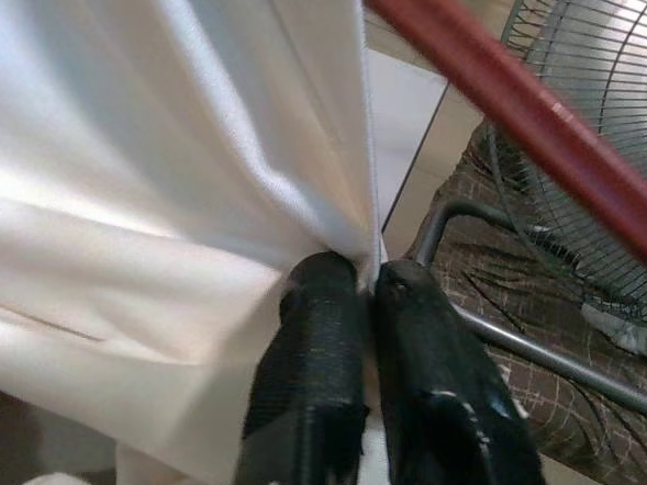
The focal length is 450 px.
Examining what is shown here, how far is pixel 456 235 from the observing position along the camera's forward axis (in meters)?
0.638

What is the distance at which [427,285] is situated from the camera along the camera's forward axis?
0.261 ft

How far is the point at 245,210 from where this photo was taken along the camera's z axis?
0.098 m

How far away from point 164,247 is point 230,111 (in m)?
0.039

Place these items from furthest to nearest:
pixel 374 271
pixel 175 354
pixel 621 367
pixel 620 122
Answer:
pixel 621 367
pixel 620 122
pixel 175 354
pixel 374 271

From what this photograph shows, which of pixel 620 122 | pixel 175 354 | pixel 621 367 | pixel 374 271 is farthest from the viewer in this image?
pixel 621 367

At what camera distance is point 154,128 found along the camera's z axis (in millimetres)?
98

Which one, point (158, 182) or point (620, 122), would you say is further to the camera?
point (620, 122)

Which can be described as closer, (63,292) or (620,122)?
(63,292)

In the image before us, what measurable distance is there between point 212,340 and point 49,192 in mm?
54

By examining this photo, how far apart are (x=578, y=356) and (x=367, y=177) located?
595 mm

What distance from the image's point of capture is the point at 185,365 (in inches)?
4.32

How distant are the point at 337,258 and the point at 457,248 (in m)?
0.569

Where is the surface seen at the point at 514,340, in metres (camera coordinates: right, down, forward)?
(0.230, 0.118, 0.528)

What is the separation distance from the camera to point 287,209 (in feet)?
0.294

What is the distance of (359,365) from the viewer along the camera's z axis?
0.065 m

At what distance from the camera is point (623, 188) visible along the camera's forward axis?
4.10 inches

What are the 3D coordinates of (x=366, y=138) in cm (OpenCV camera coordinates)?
(0.8, -1.9, 8.0)

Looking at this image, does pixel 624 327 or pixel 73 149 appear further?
pixel 624 327

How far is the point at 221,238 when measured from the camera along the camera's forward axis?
103 millimetres

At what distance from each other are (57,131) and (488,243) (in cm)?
62.0

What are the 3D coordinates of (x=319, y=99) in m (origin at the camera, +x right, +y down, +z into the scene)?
(-0.001, -0.026, 0.080)

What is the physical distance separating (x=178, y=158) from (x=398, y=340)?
0.064 m
